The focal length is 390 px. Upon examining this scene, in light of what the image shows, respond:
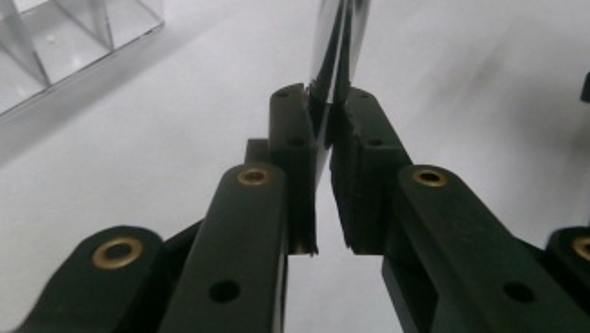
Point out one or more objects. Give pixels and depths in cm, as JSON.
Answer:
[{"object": "thin black pen-like stick", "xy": [346, 11], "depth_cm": 9.1}]

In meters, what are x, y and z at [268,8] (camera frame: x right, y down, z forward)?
(-0.019, -0.118, 0.289)

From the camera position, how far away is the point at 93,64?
0.230 metres

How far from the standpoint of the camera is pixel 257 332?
0.049m

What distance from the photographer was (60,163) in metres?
0.199

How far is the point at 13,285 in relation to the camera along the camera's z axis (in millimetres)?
170

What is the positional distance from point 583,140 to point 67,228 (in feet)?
1.185

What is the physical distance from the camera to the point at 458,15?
0.344 meters

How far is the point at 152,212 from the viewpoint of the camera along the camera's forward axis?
7.83 inches

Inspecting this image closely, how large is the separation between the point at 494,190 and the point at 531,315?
0.233 metres

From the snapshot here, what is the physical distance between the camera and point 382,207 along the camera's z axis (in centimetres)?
9.1

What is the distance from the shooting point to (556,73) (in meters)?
0.341

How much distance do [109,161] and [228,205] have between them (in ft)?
0.518

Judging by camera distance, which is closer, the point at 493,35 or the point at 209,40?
the point at 209,40

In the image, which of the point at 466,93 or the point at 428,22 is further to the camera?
the point at 428,22

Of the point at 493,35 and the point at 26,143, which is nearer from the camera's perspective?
the point at 26,143

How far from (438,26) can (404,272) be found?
11.82 inches

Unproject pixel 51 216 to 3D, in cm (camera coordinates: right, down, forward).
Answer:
(-11.5, 2.4, 18.6)
